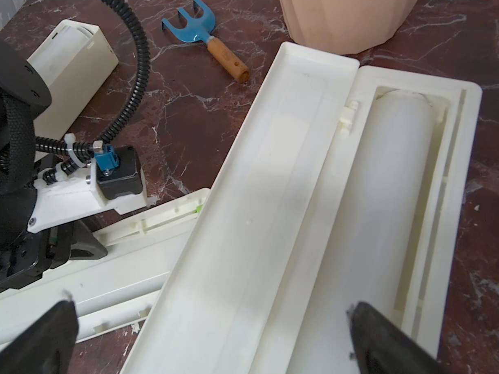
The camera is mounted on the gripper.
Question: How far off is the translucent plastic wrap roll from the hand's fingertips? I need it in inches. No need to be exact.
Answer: About 6 inches

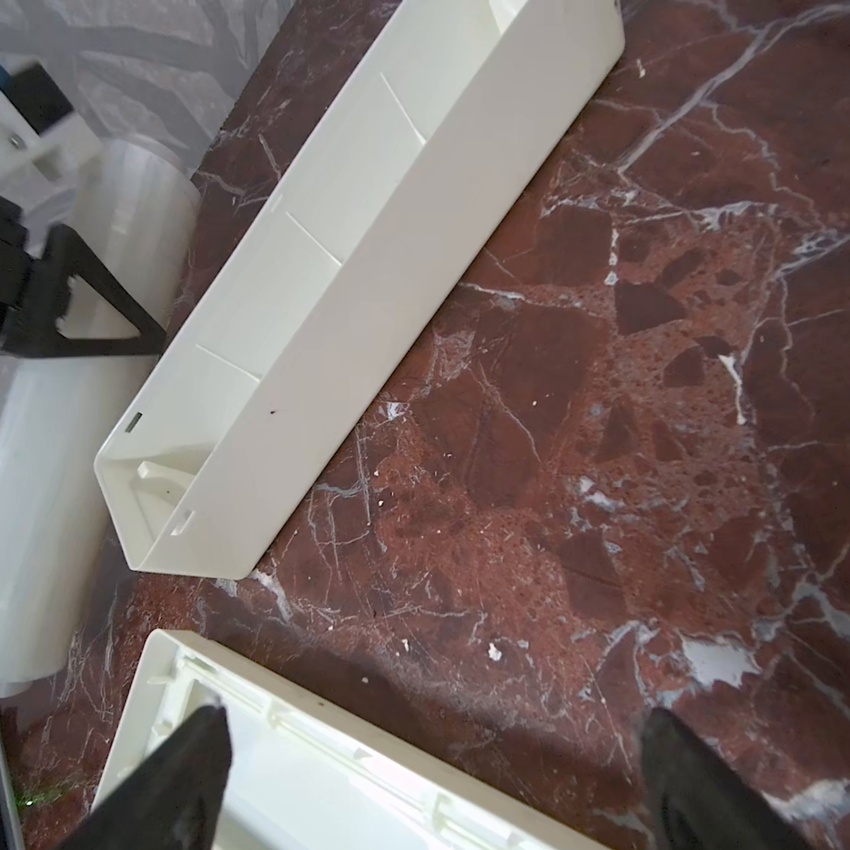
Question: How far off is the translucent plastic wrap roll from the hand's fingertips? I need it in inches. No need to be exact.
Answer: About 12 inches

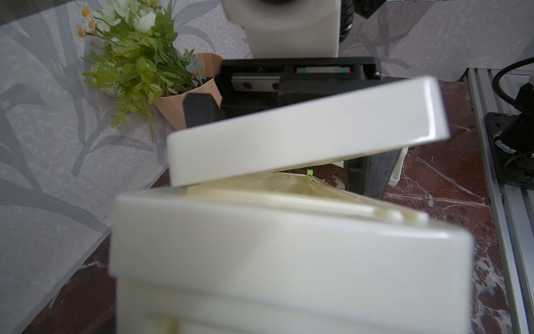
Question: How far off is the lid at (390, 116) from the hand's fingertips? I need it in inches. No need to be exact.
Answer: About 3 inches

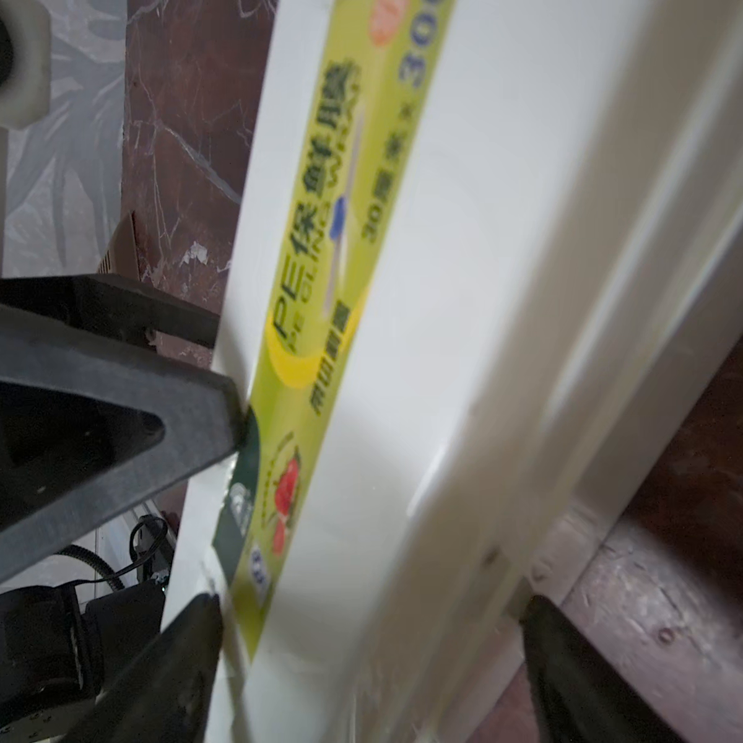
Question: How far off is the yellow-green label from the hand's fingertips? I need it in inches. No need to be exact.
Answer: About 4 inches

